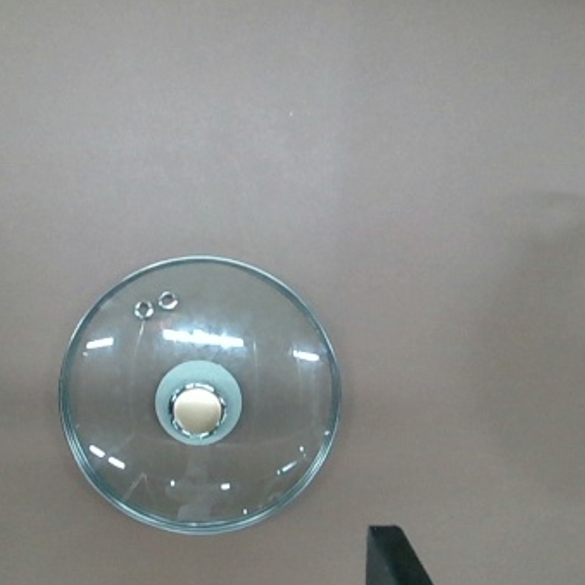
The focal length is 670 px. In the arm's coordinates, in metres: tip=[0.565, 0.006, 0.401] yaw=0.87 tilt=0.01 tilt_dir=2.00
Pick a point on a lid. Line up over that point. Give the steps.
Lid: at (199, 383)
Spot straight below the gripper: (201, 323)
Gap right in the picture ~ -0.002 m
Gap up in the picture ~ -0.045 m
Picture right, in the arm's axes = (cos(yaw), sin(yaw)) = (cos(0.87), sin(0.87)) = (0.645, 0.764)
Picture up, in the arm's axes = (-sin(yaw), cos(yaw)) = (-0.764, 0.645)
Move = gap right * picture right + gap up * picture up = -0.002 * (0.645, 0.764) + (-0.045) * (-0.764, 0.645) = (0.033, -0.031) m
Target = tip + move = (0.565, 0.006) + (0.033, -0.031) = (0.598, -0.025) m
Length of the move = sqrt(0.033**2 + (-0.031)**2) = 0.045 m
Already lined up (within 0.02 m)? 0.045 >= 0.02, so no
